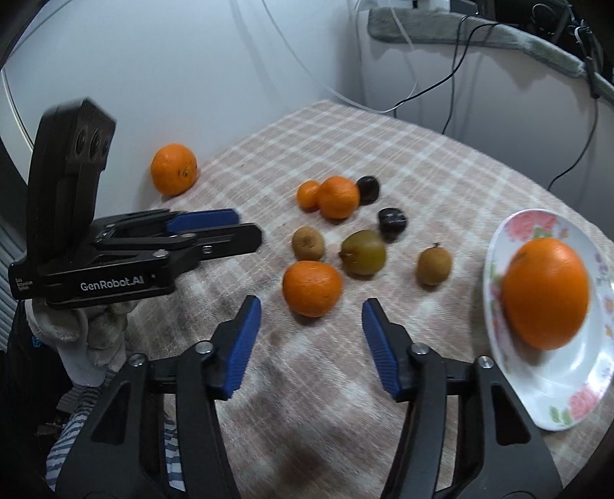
Not the length, the width: how wide is the fruit seen at (312, 286)? around 3.6 centimeters
The large orange seen at (173, 169) from the fruit seen at (312, 286), distance? around 25.5 centimeters
